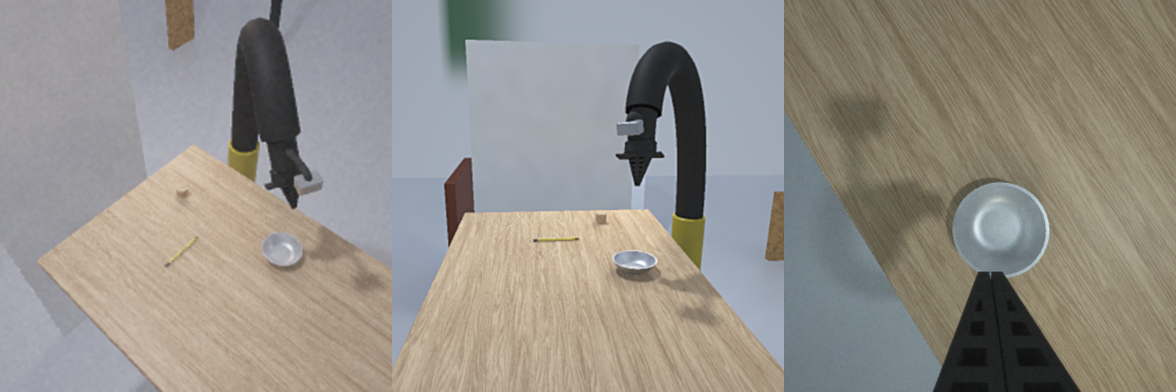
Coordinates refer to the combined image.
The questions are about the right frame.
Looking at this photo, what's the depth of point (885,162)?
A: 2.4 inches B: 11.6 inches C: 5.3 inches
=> B
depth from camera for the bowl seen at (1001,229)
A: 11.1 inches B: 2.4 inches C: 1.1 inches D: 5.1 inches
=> A
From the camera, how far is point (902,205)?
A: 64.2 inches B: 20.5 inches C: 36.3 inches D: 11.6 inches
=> D
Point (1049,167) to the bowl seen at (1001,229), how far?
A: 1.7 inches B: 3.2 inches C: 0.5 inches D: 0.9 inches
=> B
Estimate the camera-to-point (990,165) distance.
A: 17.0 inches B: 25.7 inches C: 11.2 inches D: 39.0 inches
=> C
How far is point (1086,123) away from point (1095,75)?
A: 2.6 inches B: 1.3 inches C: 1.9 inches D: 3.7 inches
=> C
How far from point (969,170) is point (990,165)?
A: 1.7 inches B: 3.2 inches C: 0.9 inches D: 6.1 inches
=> C
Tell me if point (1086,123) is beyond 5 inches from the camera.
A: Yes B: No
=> A
